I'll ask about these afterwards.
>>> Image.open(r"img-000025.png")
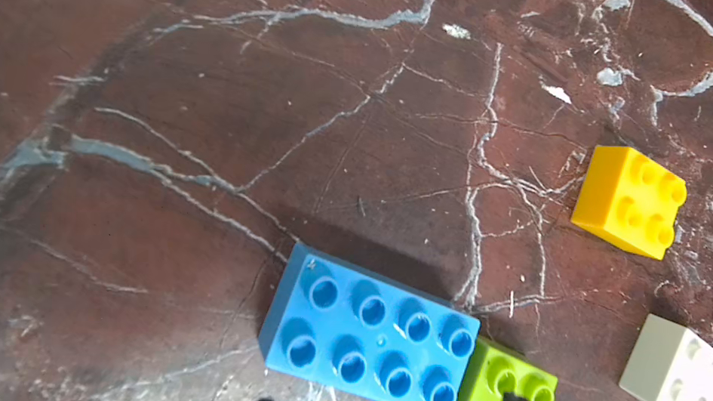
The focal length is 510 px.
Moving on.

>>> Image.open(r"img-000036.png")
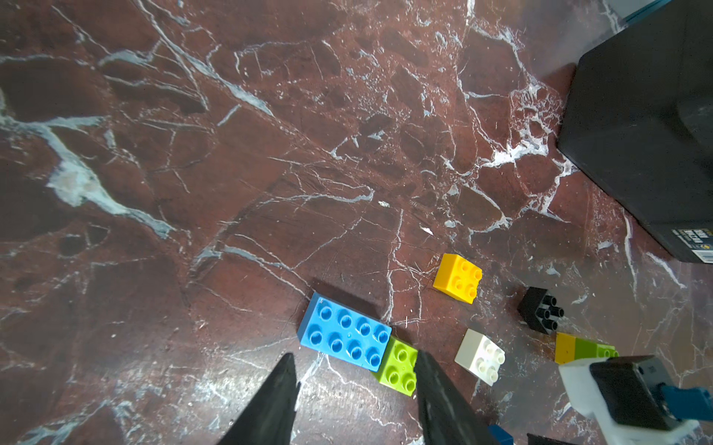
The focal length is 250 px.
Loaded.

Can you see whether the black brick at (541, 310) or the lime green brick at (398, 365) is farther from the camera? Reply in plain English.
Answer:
Probably the black brick.
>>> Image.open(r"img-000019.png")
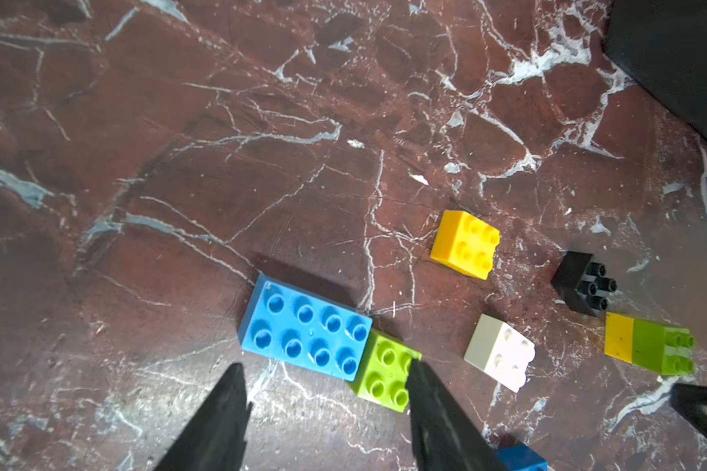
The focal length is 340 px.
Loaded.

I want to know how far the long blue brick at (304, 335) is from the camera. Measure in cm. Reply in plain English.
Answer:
Depth: 16.9cm.
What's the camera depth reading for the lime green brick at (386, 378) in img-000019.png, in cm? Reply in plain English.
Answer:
Roughly 18.4cm.
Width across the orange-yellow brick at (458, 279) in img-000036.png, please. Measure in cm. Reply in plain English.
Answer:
My estimate is 3.7cm.
